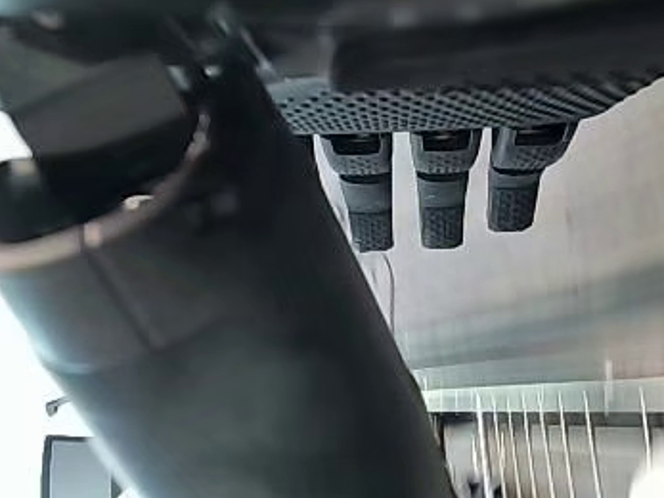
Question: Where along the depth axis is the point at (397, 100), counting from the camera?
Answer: 7.6 cm

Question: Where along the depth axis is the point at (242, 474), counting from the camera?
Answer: 6.2 cm

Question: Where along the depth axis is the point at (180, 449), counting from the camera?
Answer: 6.1 cm

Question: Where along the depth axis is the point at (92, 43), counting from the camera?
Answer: 5.3 cm

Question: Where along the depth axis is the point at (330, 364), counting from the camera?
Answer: 6.0 cm

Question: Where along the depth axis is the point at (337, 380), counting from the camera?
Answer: 6.1 cm

